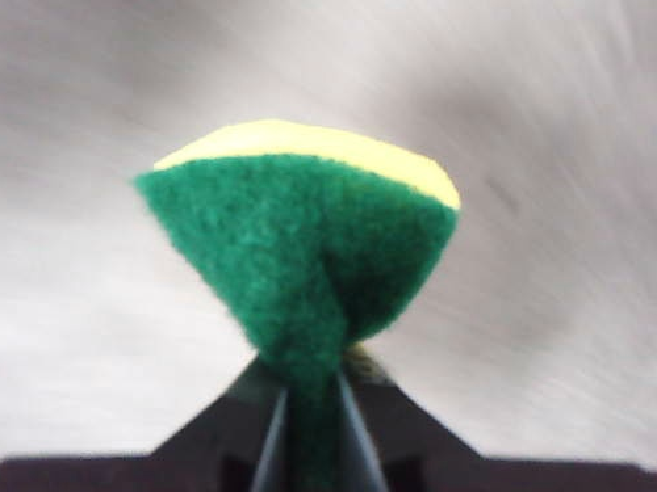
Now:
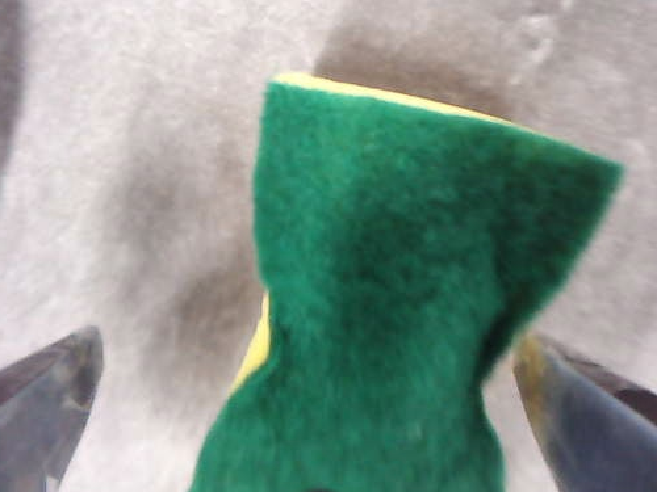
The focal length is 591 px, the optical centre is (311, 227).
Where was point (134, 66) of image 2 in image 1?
[297, 74]
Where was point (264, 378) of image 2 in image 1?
on the gripper
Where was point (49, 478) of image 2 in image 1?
on the gripper
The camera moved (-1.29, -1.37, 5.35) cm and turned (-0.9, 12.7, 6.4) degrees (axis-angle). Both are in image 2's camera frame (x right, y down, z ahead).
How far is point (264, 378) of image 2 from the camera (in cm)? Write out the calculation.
In image 1: it moves with the camera, so can't triangulate
Depth by eye ≈ 10.5 cm
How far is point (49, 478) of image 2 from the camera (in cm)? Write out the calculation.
In image 1: it moves with the camera, so can't triangulate
Depth by eye ≈ 5.6 cm
